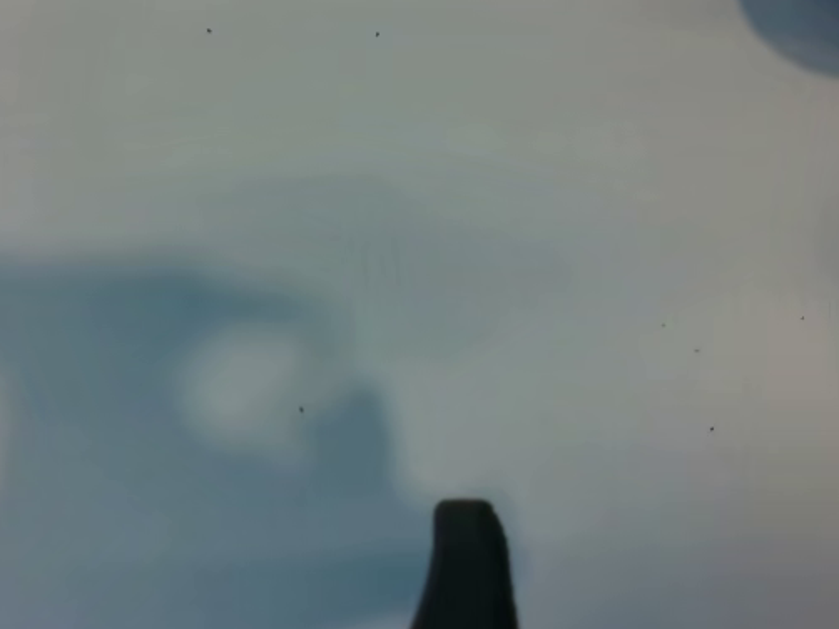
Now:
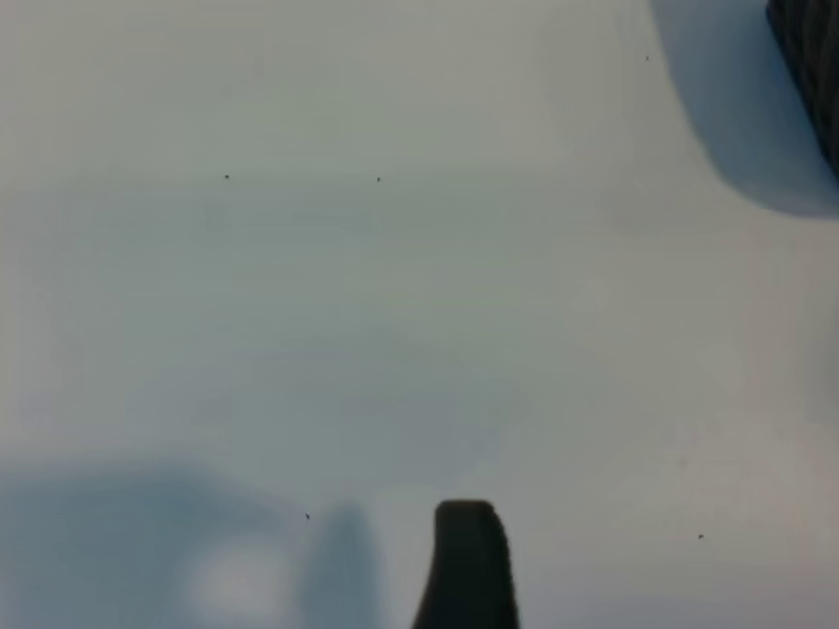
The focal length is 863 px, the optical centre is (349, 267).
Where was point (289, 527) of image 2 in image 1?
[284, 454]
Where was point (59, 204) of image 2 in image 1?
[28, 99]
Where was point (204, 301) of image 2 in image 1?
[191, 211]
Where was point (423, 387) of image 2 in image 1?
[426, 306]
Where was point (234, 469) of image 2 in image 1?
[226, 393]
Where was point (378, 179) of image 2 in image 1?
[380, 72]
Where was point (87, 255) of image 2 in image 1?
[62, 157]
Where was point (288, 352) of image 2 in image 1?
[281, 267]
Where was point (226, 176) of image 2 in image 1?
[212, 67]
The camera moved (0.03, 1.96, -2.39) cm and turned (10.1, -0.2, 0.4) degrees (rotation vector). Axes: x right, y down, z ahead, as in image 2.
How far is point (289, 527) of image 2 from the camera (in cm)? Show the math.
Match in image 1: (284, 454)
Lens distortion: small
Without the rotation = (284, 454) rotated by (-10.1, 0.2, -0.4) degrees = (285, 622)
Shift in y = 622 - 527 = 95 px
Pixels from centre = 622 - 267 = 355 px
Depth = (focal length * move down - pixels from centre * move ahead) / shift = (863 * 1.96 - 355 * (-2.39)) / 95 = (1691.48 - (-848.45)) / 95 = 2539.93 / 95 = 26.7 cm
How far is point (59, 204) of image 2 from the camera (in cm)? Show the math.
Match in image 1: (28, 99)
Lens distortion: small
Without the rotation = (28, 99) rotated by (-10.1, 0.2, -0.4) degrees = (37, 255)
Shift in y = 255 - 204 = 51 px
Pixels from centre = 255 - 267 = -12 px
Depth = (focal length * move down - pixels from centre * move ahead) / shift = (863 * 1.96 - (-12) * (-2.39)) / 51 = (1691.48 - 28.68) / 51 = 1662.8 / 51 = 32.6 cm
